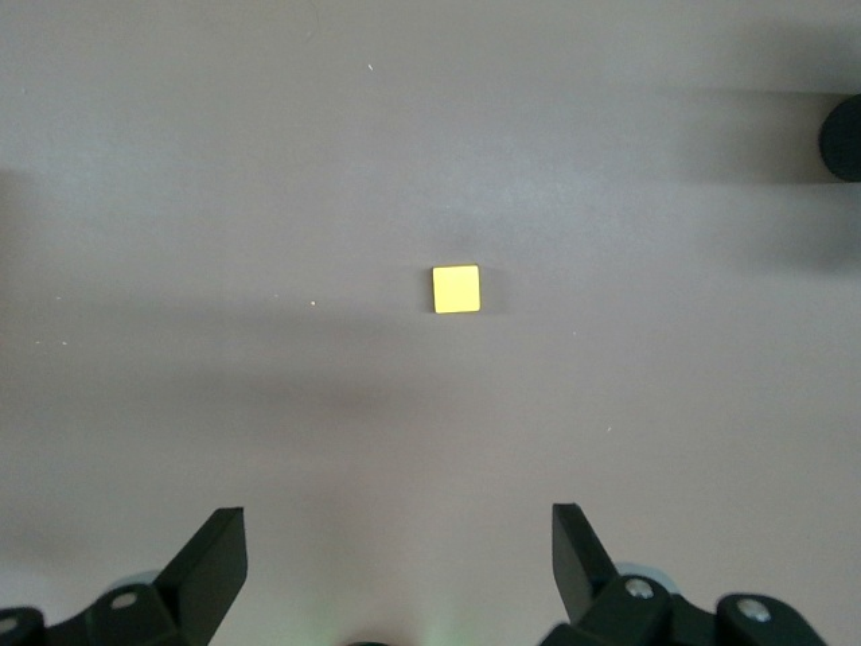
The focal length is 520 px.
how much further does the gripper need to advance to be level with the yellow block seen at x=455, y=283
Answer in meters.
Approx. 0.415m.

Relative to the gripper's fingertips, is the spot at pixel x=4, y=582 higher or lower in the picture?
Lower.

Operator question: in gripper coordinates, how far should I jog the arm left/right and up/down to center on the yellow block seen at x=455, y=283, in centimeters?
3.8cm to the right and 5.8cm up.

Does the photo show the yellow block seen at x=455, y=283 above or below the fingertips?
Above.

